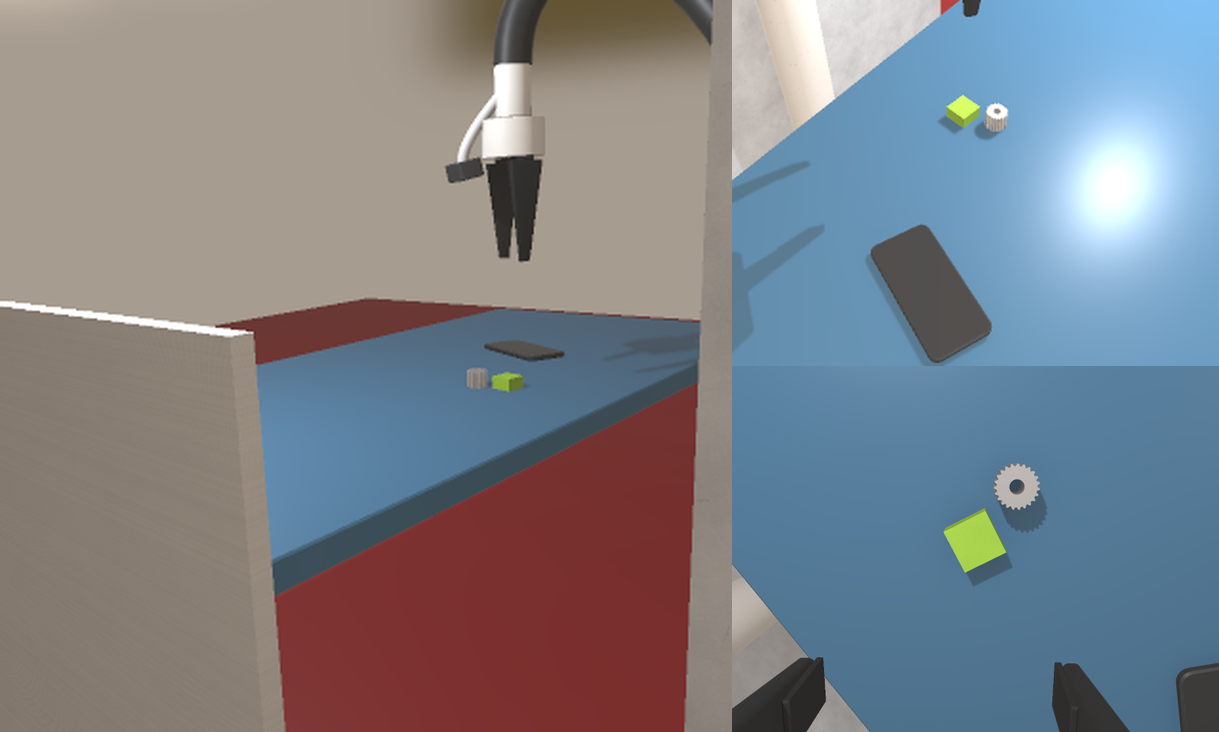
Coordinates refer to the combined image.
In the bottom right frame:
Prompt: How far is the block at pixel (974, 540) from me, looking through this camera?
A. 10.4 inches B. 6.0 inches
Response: A. 10.4 inches

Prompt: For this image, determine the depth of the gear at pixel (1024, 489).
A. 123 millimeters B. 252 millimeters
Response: B. 252 millimeters

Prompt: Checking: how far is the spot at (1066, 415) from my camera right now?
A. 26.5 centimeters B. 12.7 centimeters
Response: A. 26.5 centimeters

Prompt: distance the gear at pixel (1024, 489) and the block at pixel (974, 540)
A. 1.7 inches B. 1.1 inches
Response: A. 1.7 inches

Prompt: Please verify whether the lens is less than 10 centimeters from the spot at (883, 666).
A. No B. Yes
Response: A. No

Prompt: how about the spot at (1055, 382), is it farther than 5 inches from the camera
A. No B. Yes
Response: B. Yes

